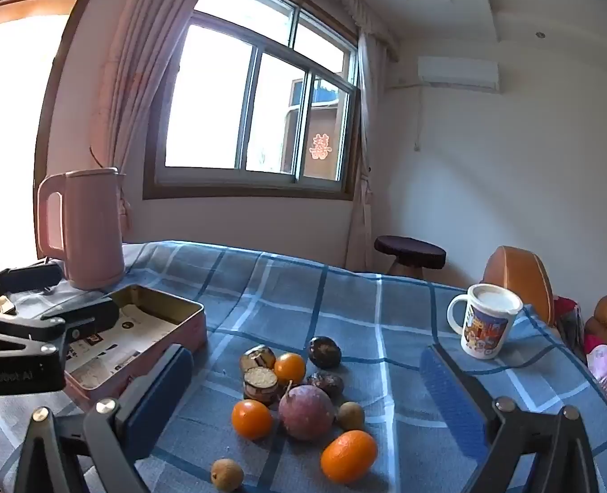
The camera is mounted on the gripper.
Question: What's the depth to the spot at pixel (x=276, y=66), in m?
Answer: About 1.617 m.

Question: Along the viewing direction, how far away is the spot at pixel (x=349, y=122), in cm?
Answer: About 233.4 cm.

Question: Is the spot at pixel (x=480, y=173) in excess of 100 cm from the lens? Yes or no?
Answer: Yes.

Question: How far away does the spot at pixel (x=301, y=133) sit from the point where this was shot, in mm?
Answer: About 1925 mm.

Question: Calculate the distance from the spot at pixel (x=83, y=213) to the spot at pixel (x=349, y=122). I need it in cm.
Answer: About 237.5 cm.

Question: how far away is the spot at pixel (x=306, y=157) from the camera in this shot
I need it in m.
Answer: About 2.081 m.

